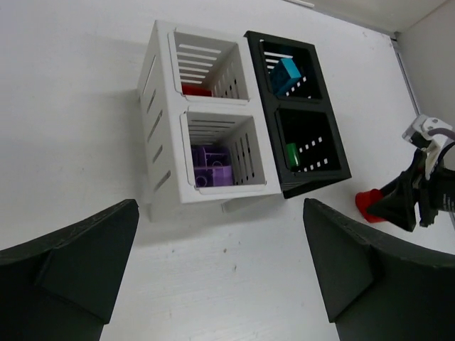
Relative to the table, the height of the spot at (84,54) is 0 mm.
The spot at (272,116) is 129 mm above the table.
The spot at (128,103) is 0 mm above the table.
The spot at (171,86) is 130 mm above the table.
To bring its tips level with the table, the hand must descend 219 mm.
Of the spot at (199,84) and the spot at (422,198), the spot at (422,198) is higher.
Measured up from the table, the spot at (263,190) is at 129 mm.
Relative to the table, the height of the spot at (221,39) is 130 mm.
